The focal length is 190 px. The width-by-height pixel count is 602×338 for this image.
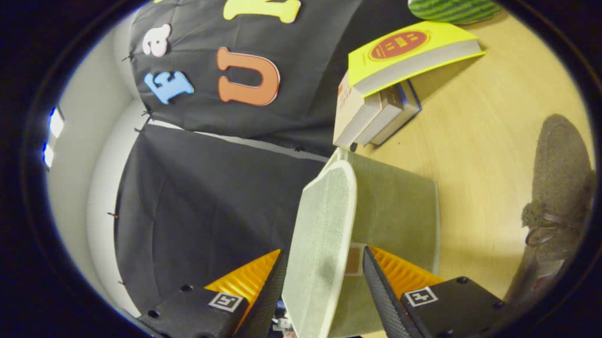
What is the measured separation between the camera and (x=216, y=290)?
0.07 m

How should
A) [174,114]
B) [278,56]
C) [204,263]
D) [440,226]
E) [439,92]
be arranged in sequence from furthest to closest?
1. [174,114]
2. [204,263]
3. [278,56]
4. [439,92]
5. [440,226]

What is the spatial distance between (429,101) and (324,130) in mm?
601

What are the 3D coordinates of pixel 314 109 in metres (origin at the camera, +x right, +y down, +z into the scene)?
(0.052, -0.291, 0.764)

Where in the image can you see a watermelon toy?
(446, 1)

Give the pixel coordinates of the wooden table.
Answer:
(482,131)

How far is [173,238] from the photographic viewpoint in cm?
83.9

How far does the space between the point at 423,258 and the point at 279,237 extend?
2.709ft

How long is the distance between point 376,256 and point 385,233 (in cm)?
6.2

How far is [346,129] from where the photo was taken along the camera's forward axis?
15.41 inches

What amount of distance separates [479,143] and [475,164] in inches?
1.37

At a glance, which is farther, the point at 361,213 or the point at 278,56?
the point at 278,56

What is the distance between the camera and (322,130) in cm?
87.5

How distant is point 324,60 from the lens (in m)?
0.54

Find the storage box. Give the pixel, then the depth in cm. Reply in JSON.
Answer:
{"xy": [402, 205], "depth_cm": 18.4}

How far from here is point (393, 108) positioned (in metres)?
0.31

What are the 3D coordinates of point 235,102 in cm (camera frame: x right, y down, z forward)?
(-32.0, -36.7, 82.3)

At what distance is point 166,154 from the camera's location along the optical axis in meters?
1.02

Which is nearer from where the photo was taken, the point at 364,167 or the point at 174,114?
the point at 364,167

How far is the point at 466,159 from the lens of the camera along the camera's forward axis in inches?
7.13
